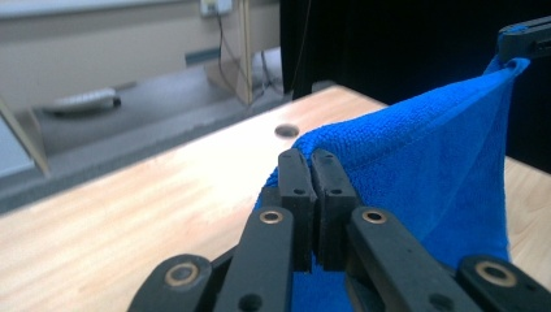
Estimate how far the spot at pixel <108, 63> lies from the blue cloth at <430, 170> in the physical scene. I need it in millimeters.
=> 1503 millimeters
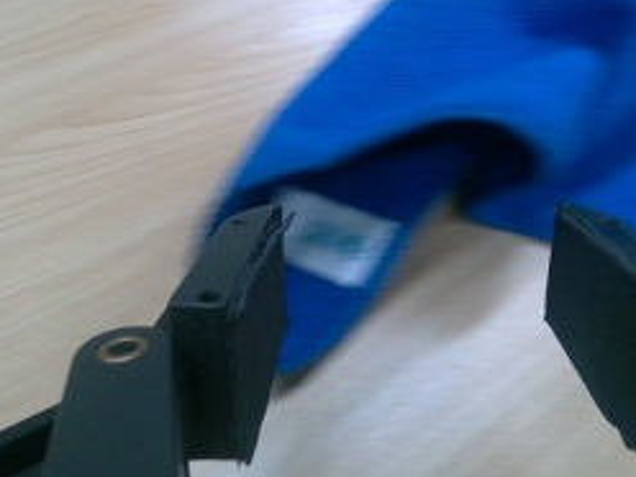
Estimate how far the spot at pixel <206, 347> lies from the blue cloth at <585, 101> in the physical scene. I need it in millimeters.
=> 139 millimeters
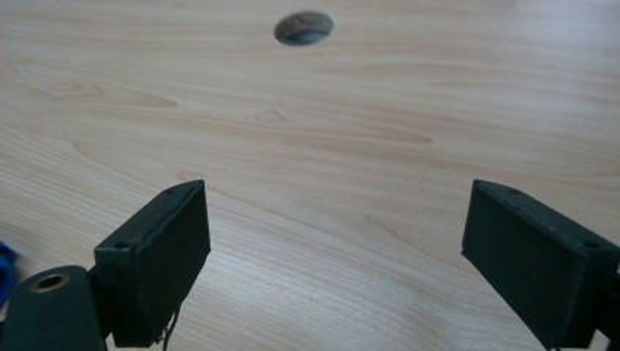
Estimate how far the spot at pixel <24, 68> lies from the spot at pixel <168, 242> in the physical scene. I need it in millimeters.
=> 328 millimeters
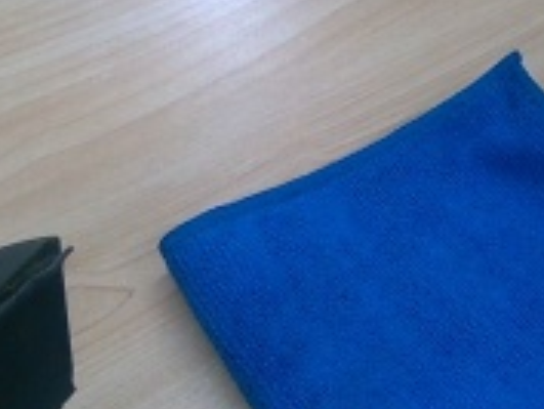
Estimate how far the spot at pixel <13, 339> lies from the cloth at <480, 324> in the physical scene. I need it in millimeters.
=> 157 millimeters
